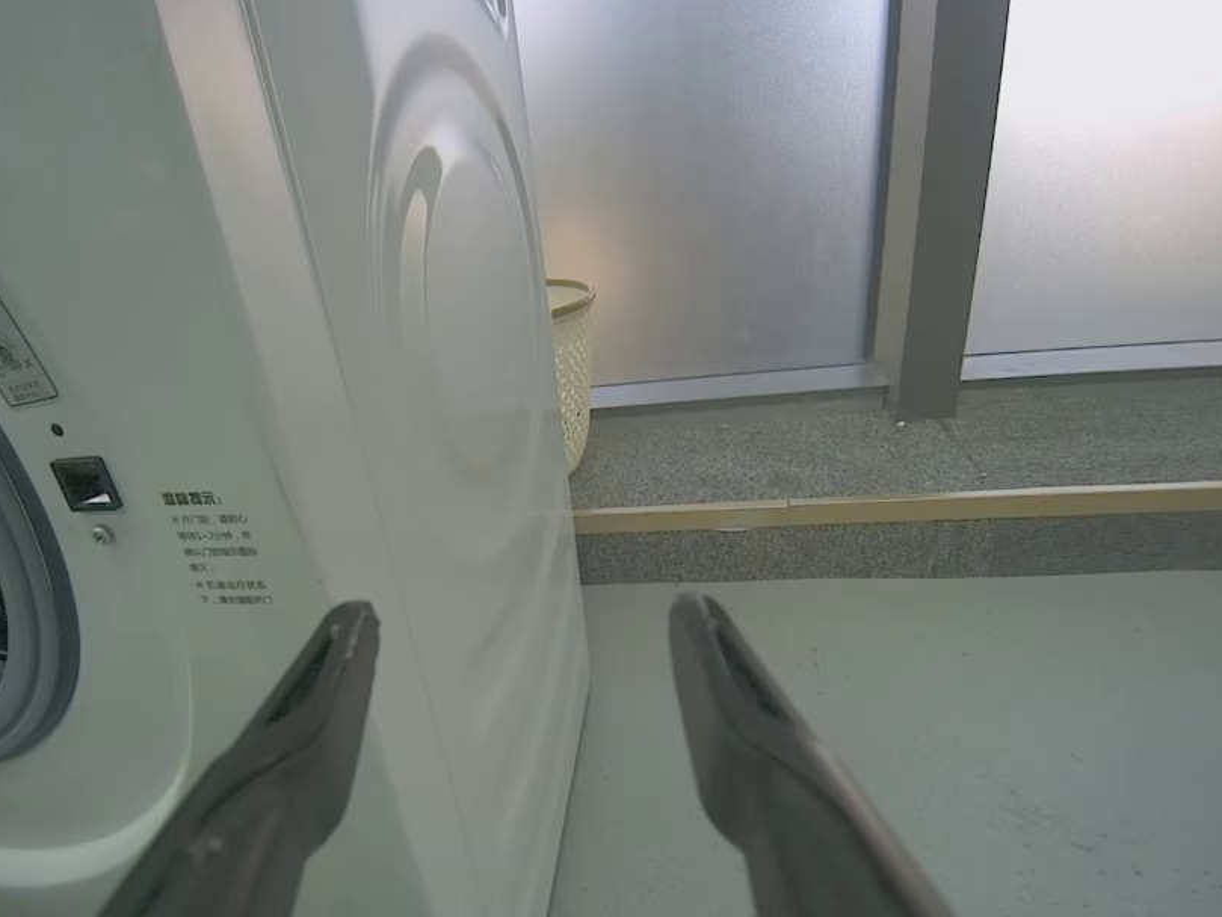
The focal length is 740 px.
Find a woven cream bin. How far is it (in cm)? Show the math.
Position in the image: (577, 342)
Edge pixels: (569, 279), (587, 440)
Size in pixels = √((587 - 569)² + (440 - 279)²) = 162 px
Real size ≈ 22.6 cm
Depth = focal length × real size / size in pixels = 740 × 22.6 / 162 = 103.2 cm
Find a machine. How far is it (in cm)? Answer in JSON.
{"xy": [61, 361], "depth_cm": 26.5}
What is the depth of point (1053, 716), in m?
0.75
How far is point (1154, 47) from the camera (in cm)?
90.3
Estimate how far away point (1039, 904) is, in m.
0.59
